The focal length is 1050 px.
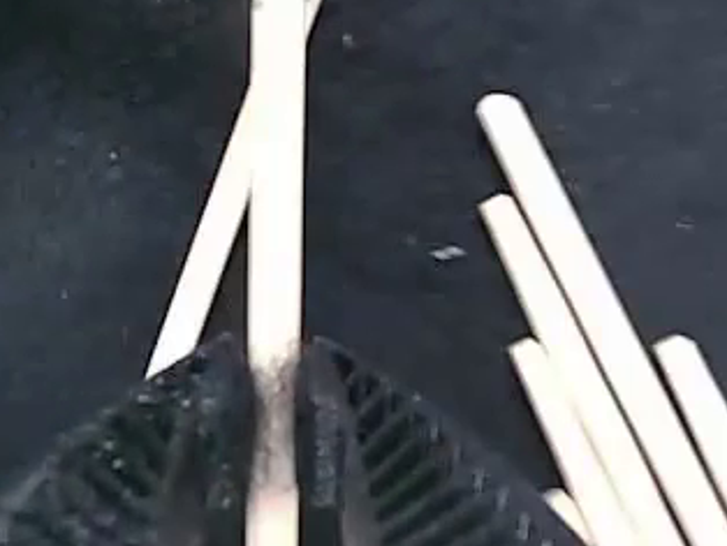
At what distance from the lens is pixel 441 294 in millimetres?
165

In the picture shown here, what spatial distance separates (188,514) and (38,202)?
2.94 inches

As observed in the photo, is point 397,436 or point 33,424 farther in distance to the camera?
point 33,424

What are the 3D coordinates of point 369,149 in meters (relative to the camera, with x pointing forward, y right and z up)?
(0.164, 0.001, 0.019)

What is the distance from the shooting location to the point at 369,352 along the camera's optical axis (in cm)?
16.6

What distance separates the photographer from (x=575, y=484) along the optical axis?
16.3 centimetres

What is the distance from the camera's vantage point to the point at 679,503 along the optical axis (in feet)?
0.533

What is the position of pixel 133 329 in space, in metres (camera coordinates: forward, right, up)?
(0.169, -0.037, -0.009)

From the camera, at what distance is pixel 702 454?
0.163m

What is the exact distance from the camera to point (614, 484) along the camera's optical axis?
0.163 meters

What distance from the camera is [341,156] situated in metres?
0.165

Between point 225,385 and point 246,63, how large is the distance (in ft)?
0.201

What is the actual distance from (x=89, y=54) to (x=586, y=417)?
97mm

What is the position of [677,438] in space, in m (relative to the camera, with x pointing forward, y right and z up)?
(0.162, 0.047, -0.025)

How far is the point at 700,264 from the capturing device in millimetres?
161

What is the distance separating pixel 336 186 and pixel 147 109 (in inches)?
1.30

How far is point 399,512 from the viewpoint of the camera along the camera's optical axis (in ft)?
0.348

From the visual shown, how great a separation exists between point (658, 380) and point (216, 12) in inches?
3.52

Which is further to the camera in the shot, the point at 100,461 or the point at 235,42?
the point at 235,42
